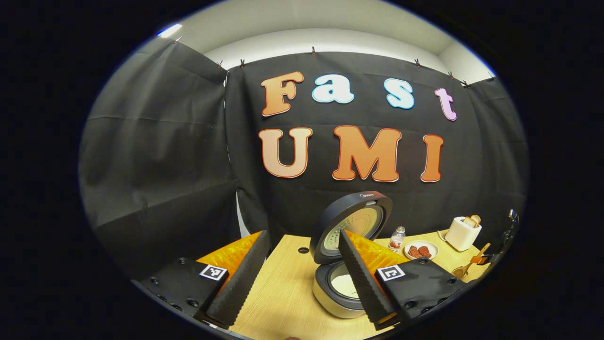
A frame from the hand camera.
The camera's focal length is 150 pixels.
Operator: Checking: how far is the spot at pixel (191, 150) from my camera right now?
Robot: 591 mm
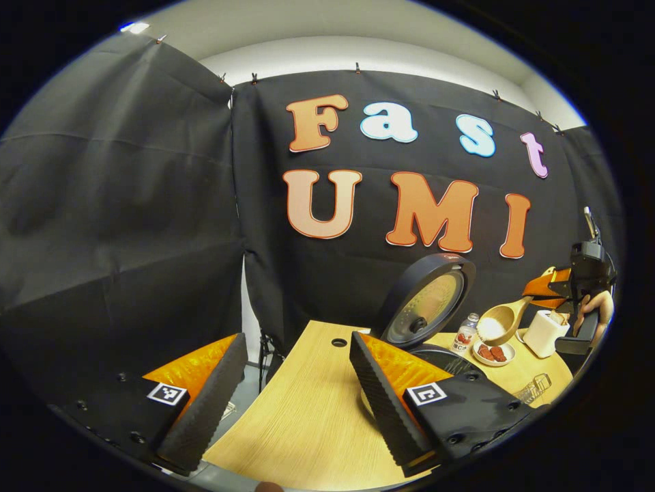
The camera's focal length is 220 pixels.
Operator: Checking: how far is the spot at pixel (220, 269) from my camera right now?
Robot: 771 mm
